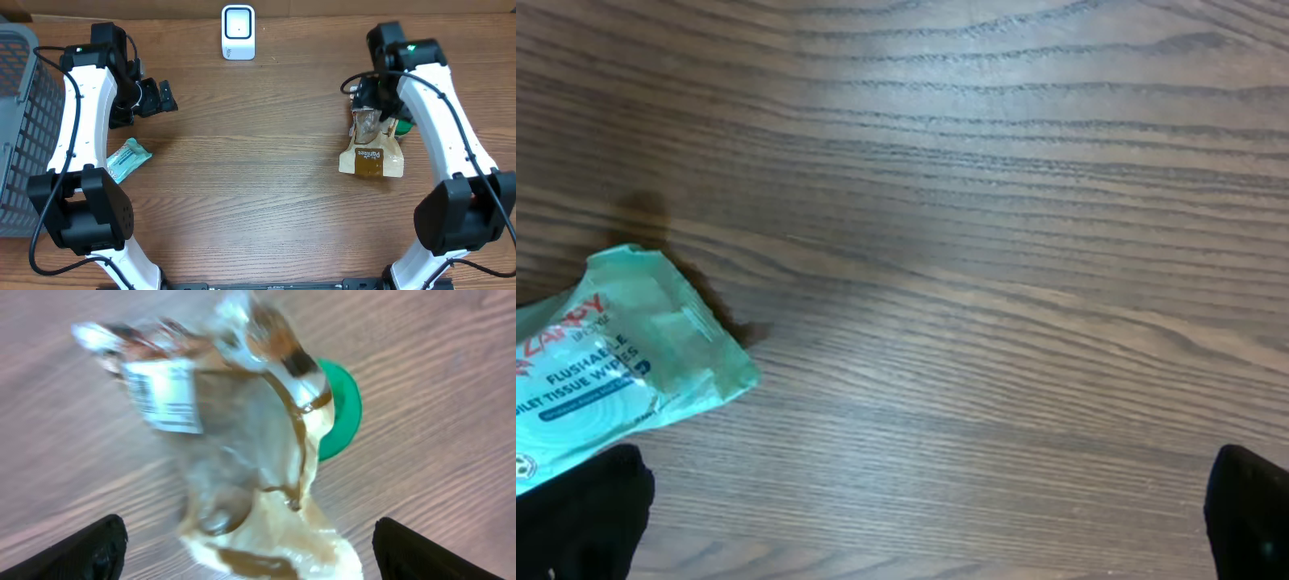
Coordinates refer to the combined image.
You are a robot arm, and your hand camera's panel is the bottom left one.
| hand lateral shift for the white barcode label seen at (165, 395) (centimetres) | left by 5.2 |
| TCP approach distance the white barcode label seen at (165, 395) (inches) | 2.9 |
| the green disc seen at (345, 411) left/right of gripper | right |
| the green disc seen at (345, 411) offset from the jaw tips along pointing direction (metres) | 0.090 |
